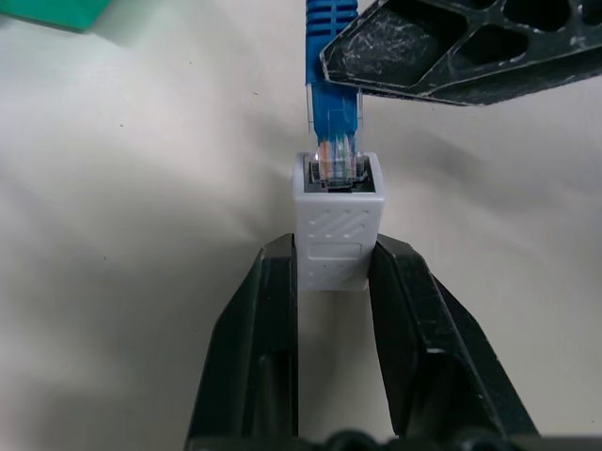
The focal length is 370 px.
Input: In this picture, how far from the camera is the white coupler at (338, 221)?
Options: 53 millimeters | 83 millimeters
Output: 83 millimeters
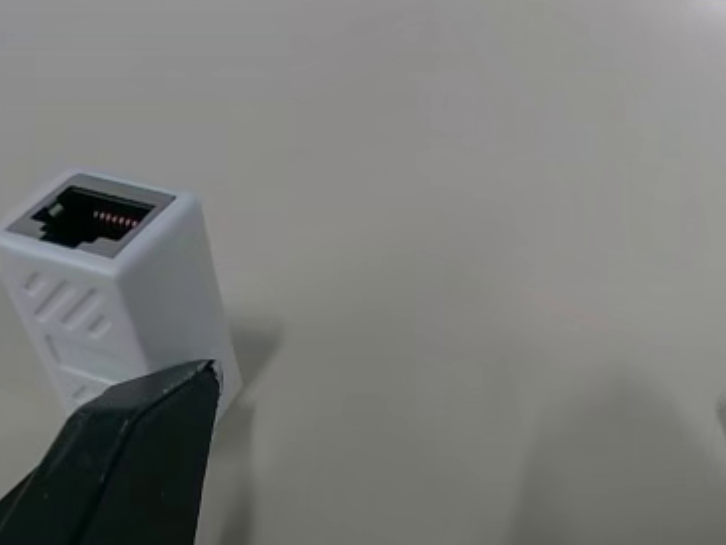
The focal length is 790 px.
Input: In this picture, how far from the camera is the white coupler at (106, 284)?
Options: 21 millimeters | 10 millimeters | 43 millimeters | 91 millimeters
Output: 91 millimeters
